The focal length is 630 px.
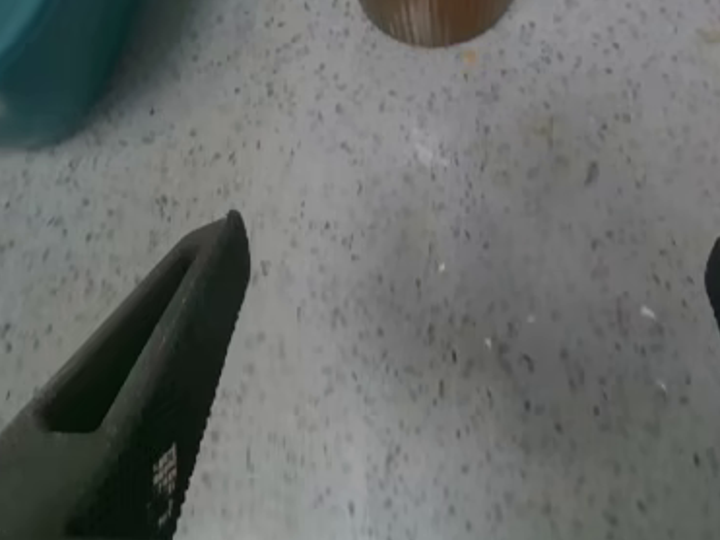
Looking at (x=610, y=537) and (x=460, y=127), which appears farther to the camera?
(x=460, y=127)

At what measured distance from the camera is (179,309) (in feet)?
0.33

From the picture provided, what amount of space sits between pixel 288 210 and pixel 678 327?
0.512ft

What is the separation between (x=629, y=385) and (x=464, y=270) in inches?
2.90

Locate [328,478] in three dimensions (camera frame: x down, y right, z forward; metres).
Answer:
(0.075, -0.011, 0.229)

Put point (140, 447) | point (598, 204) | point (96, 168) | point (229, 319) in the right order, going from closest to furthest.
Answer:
point (140, 447), point (229, 319), point (598, 204), point (96, 168)

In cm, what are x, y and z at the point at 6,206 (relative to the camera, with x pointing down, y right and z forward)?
(-2.6, -14.6, 27.7)

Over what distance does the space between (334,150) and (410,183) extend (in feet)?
0.11

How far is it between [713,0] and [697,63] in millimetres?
30

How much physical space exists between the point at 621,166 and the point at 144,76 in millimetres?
205

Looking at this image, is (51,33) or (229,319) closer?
(229,319)

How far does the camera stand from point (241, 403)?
24.1 centimetres

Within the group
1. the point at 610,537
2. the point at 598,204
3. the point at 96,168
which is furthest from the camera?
the point at 96,168

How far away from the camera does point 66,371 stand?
0.292 ft

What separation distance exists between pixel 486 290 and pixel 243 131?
0.12 m

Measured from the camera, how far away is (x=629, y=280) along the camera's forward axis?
228mm

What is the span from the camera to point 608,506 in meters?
0.21

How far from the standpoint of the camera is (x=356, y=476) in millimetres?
228

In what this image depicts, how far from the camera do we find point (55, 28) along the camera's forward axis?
0.21 meters

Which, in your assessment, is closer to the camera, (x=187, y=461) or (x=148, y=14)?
(x=187, y=461)

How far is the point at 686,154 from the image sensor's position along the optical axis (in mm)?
237

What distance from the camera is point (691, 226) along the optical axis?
229 millimetres

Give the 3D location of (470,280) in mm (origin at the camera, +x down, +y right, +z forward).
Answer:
(4, 43, 238)
